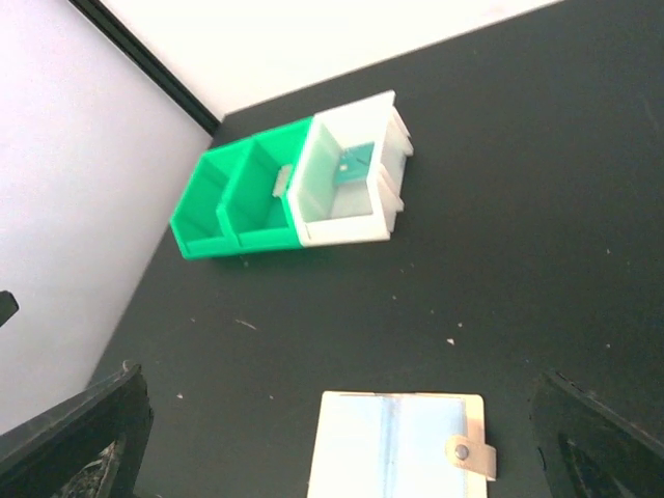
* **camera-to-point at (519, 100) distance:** 0.480 metres.
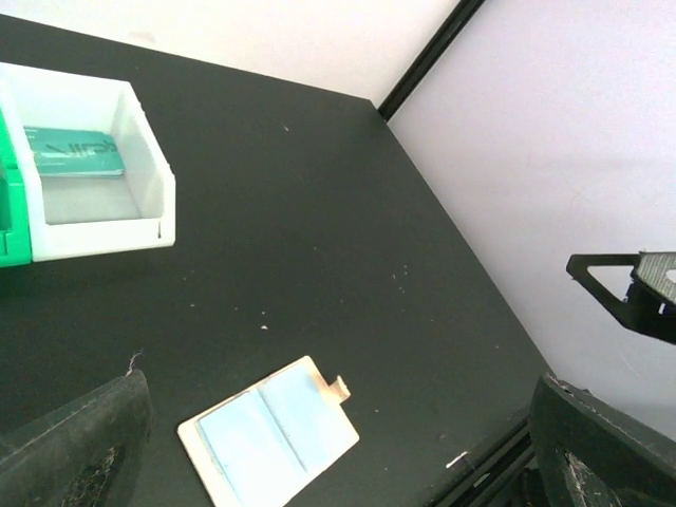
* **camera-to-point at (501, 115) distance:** 0.809 metres.
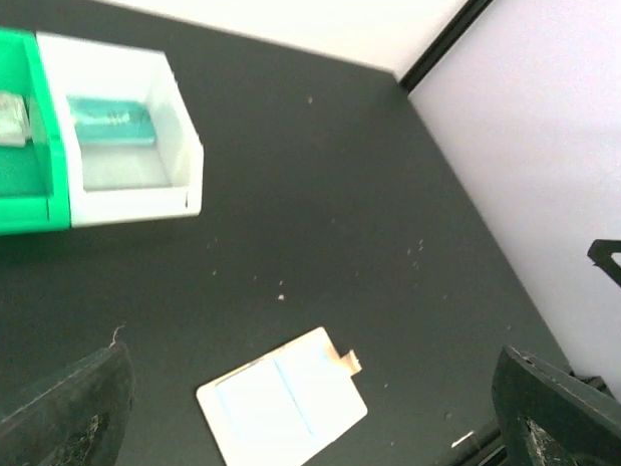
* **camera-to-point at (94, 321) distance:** 0.335 metres.
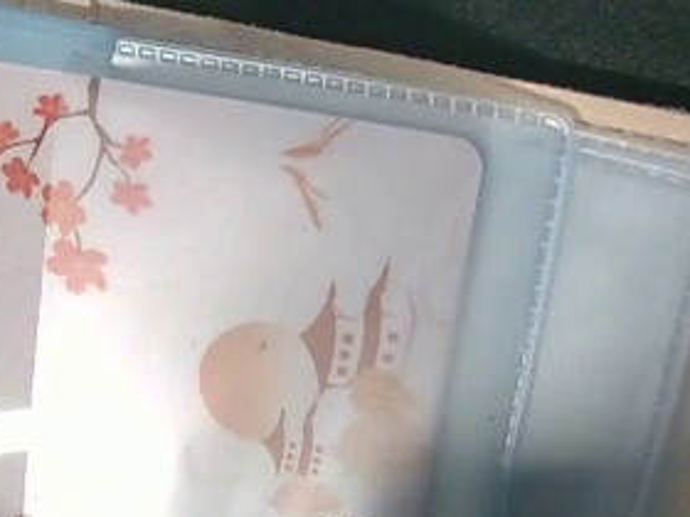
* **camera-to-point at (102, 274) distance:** 0.101 metres.
